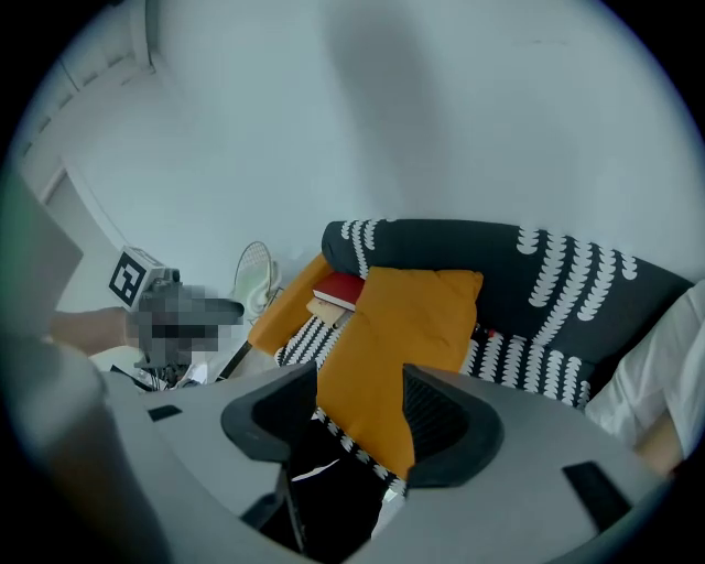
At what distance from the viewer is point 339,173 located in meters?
0.503

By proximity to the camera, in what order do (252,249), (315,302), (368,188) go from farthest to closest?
(252,249), (315,302), (368,188)

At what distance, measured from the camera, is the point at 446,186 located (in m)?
0.335

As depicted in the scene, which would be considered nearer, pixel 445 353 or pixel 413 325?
pixel 445 353

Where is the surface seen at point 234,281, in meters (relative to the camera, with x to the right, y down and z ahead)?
(-1.035, 0.001, 1.250)

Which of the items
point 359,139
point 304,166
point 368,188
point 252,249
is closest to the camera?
point 359,139

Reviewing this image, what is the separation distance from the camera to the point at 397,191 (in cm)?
43.4

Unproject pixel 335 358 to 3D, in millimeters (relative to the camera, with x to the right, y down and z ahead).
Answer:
(-56, 228, 462)

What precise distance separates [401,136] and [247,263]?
4.153ft

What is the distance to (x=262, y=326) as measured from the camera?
69.7 centimetres

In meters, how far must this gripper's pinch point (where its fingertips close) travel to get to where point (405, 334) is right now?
0.308

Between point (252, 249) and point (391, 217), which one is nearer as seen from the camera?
point (391, 217)

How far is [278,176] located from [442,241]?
803 millimetres

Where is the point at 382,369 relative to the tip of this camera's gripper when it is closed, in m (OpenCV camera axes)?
(0.074, 0.155, 0.256)

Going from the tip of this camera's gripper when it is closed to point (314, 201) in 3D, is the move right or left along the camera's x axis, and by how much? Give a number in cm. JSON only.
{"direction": "left", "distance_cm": 16.8}

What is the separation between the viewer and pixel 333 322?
66.9 cm

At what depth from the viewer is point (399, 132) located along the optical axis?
302mm

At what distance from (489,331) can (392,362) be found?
1.079ft

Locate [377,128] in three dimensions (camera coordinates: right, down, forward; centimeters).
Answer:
(5.6, -37.6, 32.1)

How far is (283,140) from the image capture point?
0.509 metres

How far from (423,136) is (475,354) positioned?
587 millimetres

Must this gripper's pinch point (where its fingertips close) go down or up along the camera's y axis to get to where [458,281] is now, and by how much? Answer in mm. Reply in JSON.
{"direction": "up", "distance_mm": 53}

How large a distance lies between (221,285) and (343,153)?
138.9cm

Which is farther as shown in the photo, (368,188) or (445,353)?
(368,188)

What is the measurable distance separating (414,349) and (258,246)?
1.114 m

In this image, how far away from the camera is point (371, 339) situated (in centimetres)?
41.5

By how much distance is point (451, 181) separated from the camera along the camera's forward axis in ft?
1.043
